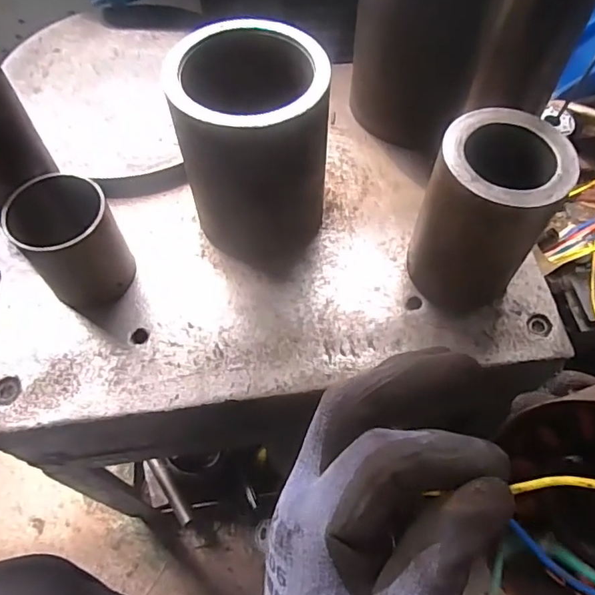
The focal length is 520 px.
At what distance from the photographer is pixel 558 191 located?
315mm

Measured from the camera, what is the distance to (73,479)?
51.4 centimetres

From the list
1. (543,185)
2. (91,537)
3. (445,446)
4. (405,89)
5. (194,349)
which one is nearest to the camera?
(445,446)

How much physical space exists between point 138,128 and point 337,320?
27.4 centimetres

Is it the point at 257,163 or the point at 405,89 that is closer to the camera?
the point at 257,163

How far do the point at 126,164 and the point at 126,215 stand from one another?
4.9 centimetres

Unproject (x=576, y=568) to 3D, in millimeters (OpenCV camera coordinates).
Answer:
(116, 112, 210)

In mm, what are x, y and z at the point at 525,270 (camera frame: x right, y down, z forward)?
(200, -24, 441)

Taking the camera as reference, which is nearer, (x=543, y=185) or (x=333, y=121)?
(x=543, y=185)

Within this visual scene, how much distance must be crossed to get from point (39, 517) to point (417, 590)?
0.736 metres

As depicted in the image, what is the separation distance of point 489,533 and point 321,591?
63 mm

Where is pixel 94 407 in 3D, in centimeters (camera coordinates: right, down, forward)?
(-14.9, 8.1, 38.8)

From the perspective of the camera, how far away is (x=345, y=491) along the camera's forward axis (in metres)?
0.187

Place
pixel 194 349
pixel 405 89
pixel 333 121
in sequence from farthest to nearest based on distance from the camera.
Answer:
1. pixel 333 121
2. pixel 405 89
3. pixel 194 349

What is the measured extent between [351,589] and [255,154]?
0.250 m

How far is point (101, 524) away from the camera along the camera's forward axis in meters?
0.750

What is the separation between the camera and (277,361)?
0.406m

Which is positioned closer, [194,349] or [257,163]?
[257,163]

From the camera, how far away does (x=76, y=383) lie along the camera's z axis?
0.400m

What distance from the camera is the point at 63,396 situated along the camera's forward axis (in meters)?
0.396

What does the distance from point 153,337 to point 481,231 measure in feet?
0.854

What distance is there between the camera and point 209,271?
0.448 meters

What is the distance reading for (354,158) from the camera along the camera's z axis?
50.9 cm
